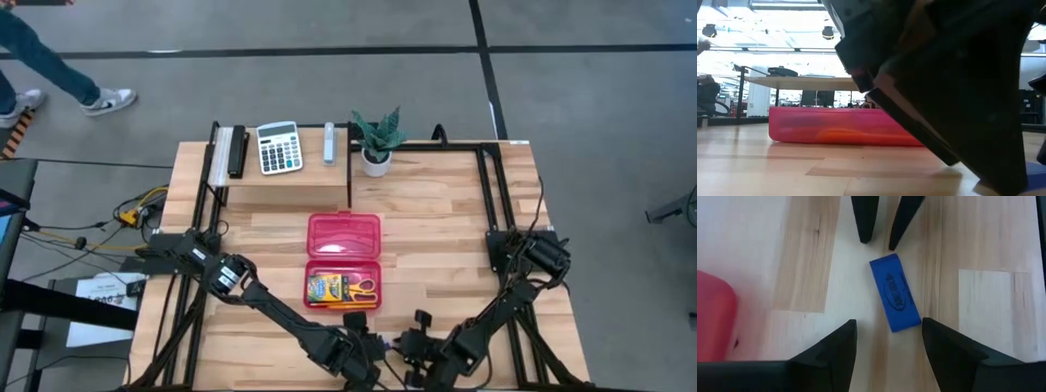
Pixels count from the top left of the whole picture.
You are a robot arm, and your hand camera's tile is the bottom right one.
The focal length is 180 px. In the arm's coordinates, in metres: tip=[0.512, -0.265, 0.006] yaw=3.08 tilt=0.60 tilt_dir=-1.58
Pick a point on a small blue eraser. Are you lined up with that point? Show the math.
Small blue eraser: pixel (895, 293)
Where the gripper would land, going straight down: (889, 326)
Gap right in the image ~ 0.004 m
Gap up in the image ~ 0.019 m
Image right, in the arm's axes = (cos(yaw), sin(yaw)) = (cos(3.08), sin(3.08)) = (-0.998, 0.062)
Image up, in the arm's axes = (-sin(yaw), cos(yaw)) = (-0.062, -0.998)
Move = gap right * image right + gap up * image up = 0.004 * (-0.998, 0.062) + 0.019 * (-0.062, -0.998) = (-0.005, -0.019) m
Goal = tip + move = (0.512, -0.265) + (-0.005, -0.019) = (0.507, -0.284) m
Distance to move = sqrt((-0.005)**2 + (-0.019)**2) = 0.01965 m
Lined up (within 0.02 m)? 0.01965 < 0.02, so yes
